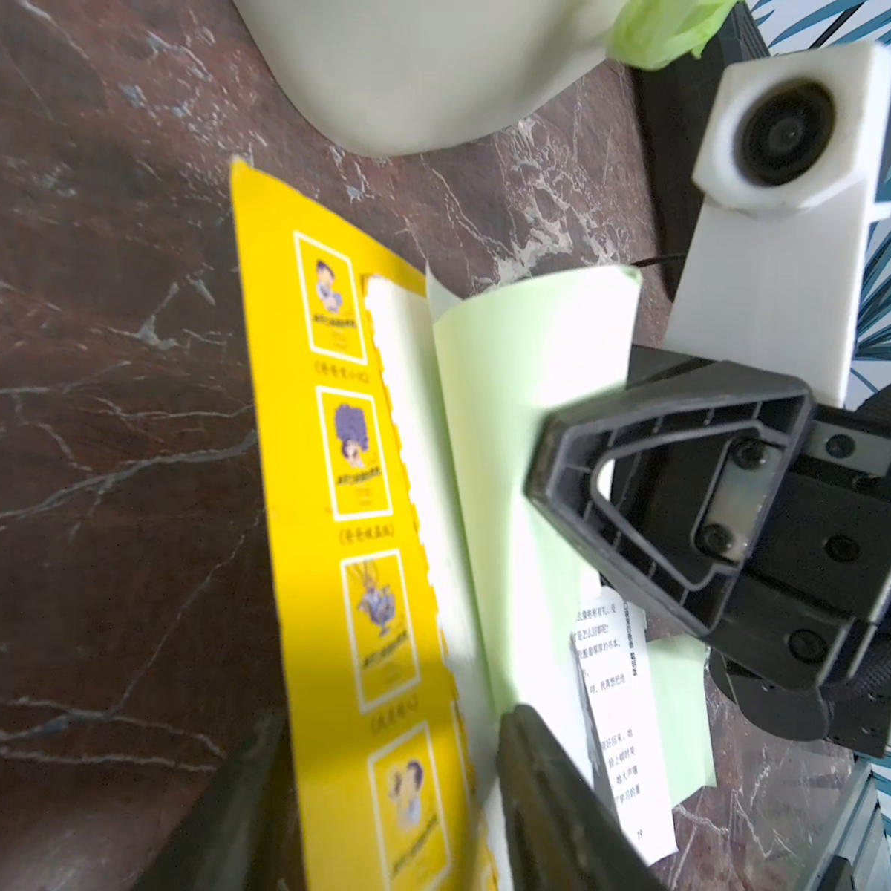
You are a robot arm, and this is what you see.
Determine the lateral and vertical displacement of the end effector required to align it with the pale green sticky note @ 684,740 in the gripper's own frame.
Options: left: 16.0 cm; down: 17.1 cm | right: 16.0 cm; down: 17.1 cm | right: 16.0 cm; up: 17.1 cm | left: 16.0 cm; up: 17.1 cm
right: 16.0 cm; down: 17.1 cm
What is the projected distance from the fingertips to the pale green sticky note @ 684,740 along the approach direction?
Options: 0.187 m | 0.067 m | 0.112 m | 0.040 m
0.112 m
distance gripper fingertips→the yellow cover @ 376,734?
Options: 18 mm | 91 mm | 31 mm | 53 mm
18 mm
